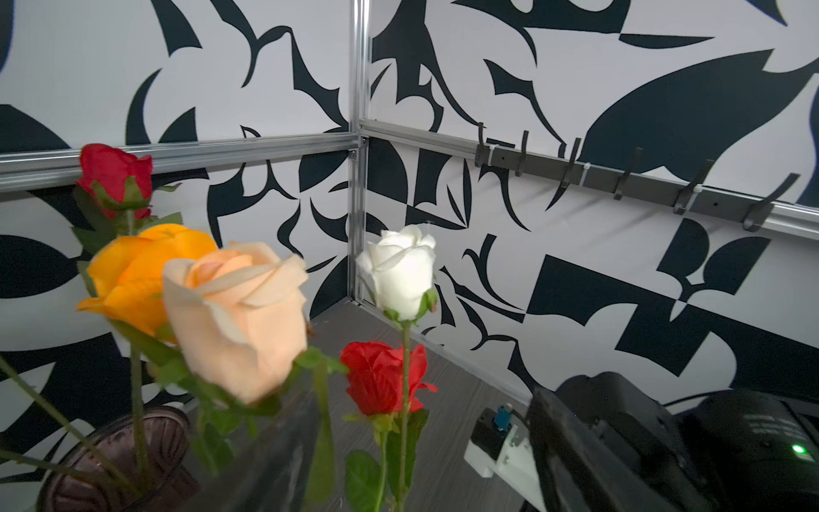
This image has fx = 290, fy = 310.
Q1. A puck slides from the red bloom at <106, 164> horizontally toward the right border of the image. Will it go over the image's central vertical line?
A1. yes

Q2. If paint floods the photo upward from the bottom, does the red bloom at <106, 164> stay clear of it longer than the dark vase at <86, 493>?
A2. yes

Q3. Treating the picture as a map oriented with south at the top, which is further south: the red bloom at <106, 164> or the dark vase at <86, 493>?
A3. the red bloom

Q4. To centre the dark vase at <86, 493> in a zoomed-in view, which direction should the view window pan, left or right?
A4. left

